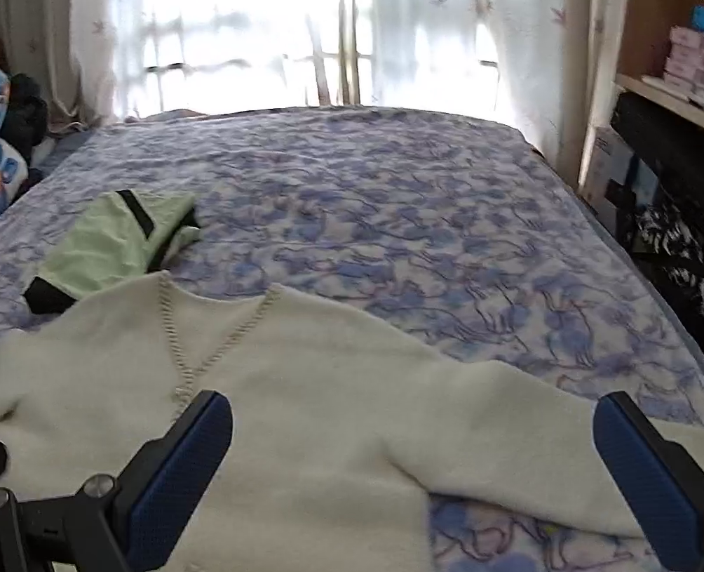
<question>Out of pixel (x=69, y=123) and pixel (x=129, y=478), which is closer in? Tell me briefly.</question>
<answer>Pixel (x=129, y=478) is closer to the camera.</answer>
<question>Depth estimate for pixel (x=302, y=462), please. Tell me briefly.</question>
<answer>Roughly 401 mm.</answer>
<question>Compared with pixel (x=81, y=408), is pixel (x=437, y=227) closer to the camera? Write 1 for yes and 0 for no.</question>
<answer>0</answer>
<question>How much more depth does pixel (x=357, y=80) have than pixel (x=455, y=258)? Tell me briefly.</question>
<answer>That's about 662 mm.</answer>
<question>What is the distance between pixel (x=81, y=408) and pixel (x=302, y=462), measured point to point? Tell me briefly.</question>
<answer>I'd say 290 mm.</answer>
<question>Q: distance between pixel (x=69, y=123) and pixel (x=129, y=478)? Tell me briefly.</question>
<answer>Straight line: 1715 mm.</answer>
